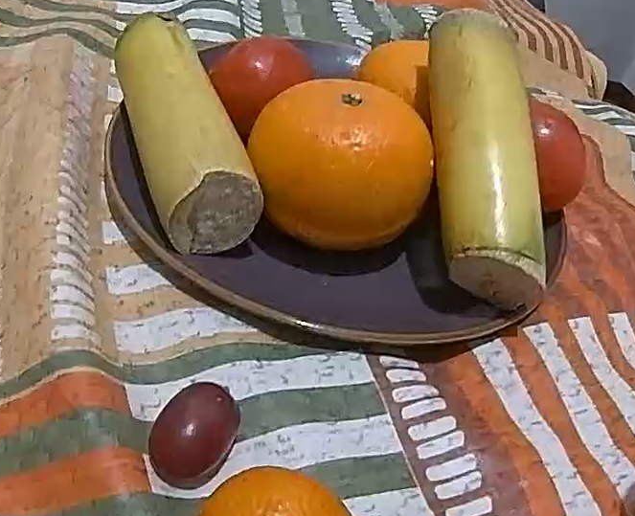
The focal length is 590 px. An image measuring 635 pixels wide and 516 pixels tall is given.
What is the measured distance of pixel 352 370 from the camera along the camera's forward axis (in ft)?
0.57

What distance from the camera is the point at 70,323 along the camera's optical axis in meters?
0.15

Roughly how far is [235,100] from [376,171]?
0.07 meters

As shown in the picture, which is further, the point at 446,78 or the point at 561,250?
the point at 561,250

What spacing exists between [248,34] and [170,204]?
0.639 ft

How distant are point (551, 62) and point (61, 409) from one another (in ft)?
1.58

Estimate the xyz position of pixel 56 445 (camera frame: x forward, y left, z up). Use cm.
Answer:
(13.4, 6.7, -4.6)

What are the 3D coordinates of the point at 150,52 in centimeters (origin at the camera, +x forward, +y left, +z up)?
(21.1, 6.1, 8.2)

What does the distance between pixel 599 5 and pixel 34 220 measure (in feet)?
6.73

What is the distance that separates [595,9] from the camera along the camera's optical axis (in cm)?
171.9

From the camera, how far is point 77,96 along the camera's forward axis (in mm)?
231

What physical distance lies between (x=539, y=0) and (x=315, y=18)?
1221 millimetres

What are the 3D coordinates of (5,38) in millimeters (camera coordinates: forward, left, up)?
(255, 152, 120)

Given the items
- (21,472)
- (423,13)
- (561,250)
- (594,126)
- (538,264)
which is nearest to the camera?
(21,472)

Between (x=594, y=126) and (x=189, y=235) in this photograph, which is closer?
(x=189, y=235)

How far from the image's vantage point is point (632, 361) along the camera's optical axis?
0.683ft

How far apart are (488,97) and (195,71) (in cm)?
10.4

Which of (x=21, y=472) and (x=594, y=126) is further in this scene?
(x=594, y=126)

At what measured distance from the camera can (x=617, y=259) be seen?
247 mm

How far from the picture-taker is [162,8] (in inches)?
12.88

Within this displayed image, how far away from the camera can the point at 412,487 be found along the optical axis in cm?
15.0

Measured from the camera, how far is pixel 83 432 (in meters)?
0.14

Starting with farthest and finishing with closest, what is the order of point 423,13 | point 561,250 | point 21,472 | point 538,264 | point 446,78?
point 423,13 > point 561,250 > point 446,78 > point 538,264 > point 21,472
